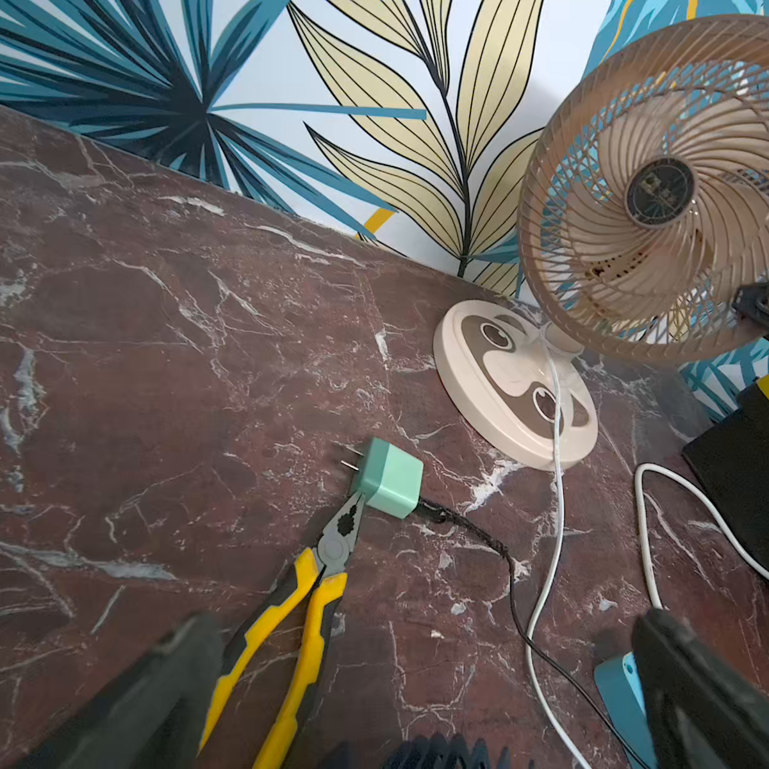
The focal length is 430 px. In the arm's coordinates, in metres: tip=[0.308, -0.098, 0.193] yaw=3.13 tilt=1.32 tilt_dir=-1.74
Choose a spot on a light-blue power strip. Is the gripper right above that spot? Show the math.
Light-blue power strip: pixel (619, 686)
Where the gripper would land: (230, 751)
Gap right in the image ≈ 0.252 m
Gap up in the image ≈ 0.048 m
Image right, in the arm's axes = (cos(yaw), sin(yaw)) = (cos(3.13), sin(3.13)) = (-1.000, 0.012)
Image up, in the arm's axes = (-sin(yaw), cos(yaw)) = (-0.012, -1.000)
Move = gap right × image right + gap up × image up = 0.252 × (-1.000, 0.012) + 0.048 × (-0.012, -1.000) = (-0.253, -0.045) m
Target = tip + move = (0.308, -0.098) + (-0.253, -0.045) = (0.055, -0.143) m
Distance to move = √((-0.253)² + (-0.045)²) = 0.257 m
Lined up (within 0.02 m)? 0.257 ≥ 0.02, so no
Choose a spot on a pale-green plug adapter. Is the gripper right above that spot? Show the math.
Pale-green plug adapter: pixel (389, 476)
Where the gripper would land: (230, 751)
Gap right in the image ≈ 0.058 m
Gap up in the image ≈ 0.146 m
Image right, in the arm's axes = (cos(yaw), sin(yaw)) = (cos(3.13), sin(3.13)) = (-1.000, 0.012)
Image up, in the arm's axes = (-sin(yaw), cos(yaw)) = (-0.012, -1.000)
Move = gap right × image right + gap up × image up = 0.058 × (-1.000, 0.012) + 0.146 × (-0.012, -1.000) = (-0.060, -0.145) m
Target = tip + move = (0.308, -0.098) + (-0.060, -0.145) = (0.248, -0.243) m
Distance to move = √((-0.060)² + (-0.145)²) = 0.157 m
Lined up (within 0.02 m)? 0.157 ≥ 0.02, so no
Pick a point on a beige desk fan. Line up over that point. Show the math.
Beige desk fan: pixel (696, 187)
Where the gripper would land: (230, 751)
Gap right in the image ≈ 0.208 m
Gap up in the image ≈ 0.321 m
Image right, in the arm's axes = (cos(yaw), sin(yaw)) = (cos(3.13), sin(3.13)) = (-1.000, 0.012)
Image up, in the arm's axes = (-sin(yaw), cos(yaw)) = (-0.012, -1.000)
Move = gap right × image right + gap up × image up = 0.208 × (-1.000, 0.012) + 0.321 × (-0.012, -1.000) = (-0.212, -0.319) m
Target = tip + move = (0.308, -0.098) + (-0.212, -0.319) = (0.096, -0.417) m
Distance to move = √((-0.212)² + (-0.319)²) = 0.383 m
Lined up to begin with (within 0.02 m)? 0.383 ≥ 0.02, so no
